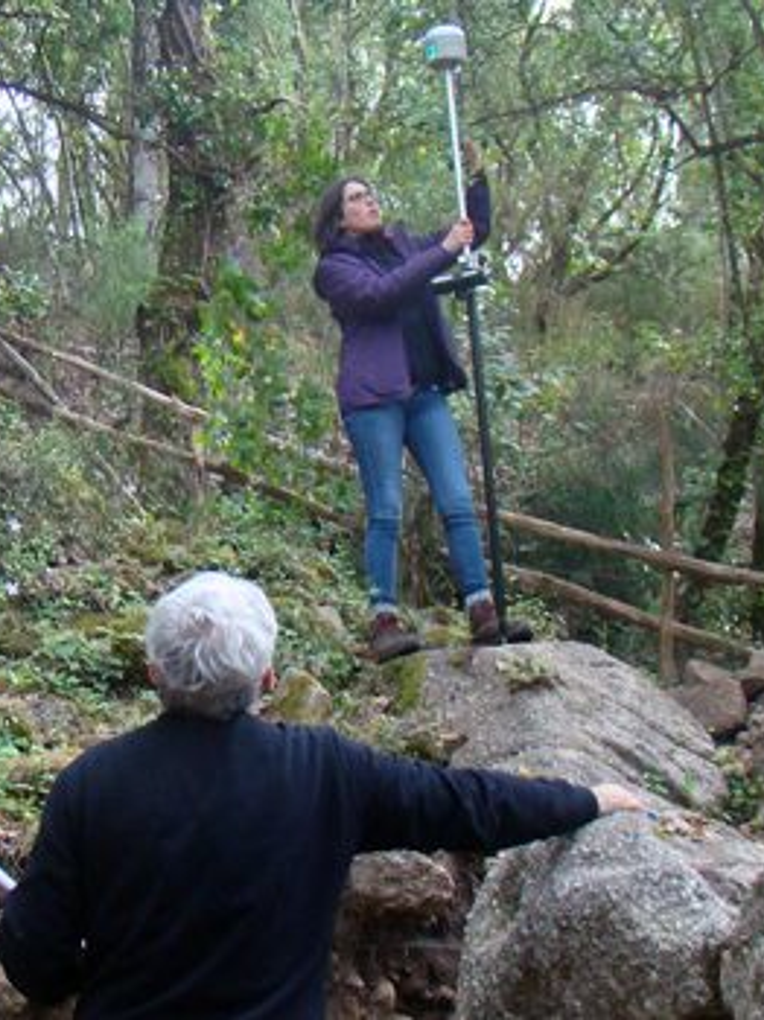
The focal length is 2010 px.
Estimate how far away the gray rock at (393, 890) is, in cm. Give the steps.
Endpoints: (345, 888), (458, 887)
Physical size ~ 29.5 cm
Apparent size = sqrt((458 - 345)**2 + (888 - 887)**2) = 113 px
Depth = focal length * physical size / apparent size = 2010 * 29.5 / 113 = 524.7 cm
